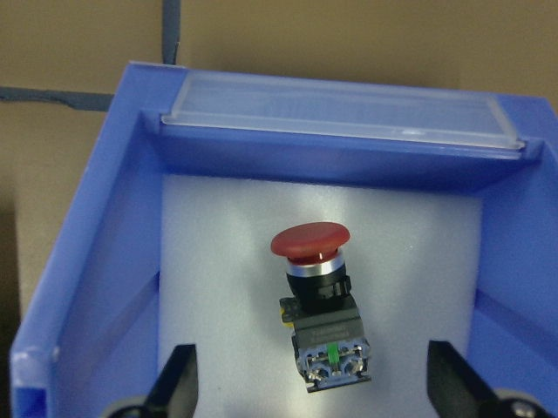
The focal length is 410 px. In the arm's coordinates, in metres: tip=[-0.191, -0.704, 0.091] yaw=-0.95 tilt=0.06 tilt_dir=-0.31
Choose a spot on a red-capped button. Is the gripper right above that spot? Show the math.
Red-capped button: pixel (312, 243)
Where the gripper would land: (301, 322)
Offset right in the image ≈ 0.006 m
Offset up in the image ≈ 0.039 m
Image right, in the arm's axes = (cos(yaw), sin(yaw)) = (cos(-0.95), sin(-0.95)) = (0.582, -0.813)
Image up, in the arm's axes = (-sin(yaw), cos(yaw)) = (0.813, 0.582)
Move = offset right · image right + offset up · image up = 0.006 · (0.582, -0.813) + 0.039 · (0.813, 0.582) = (0.035, 0.018) m
New position = tip + move = (-0.191, -0.704) + (0.035, 0.018) = (-0.156, -0.686) m
Distance to move = √(0.035² + 0.018²) = 0.039 m
Lined up (within 0.02 m)? 0.039 ≥ 0.02, so no
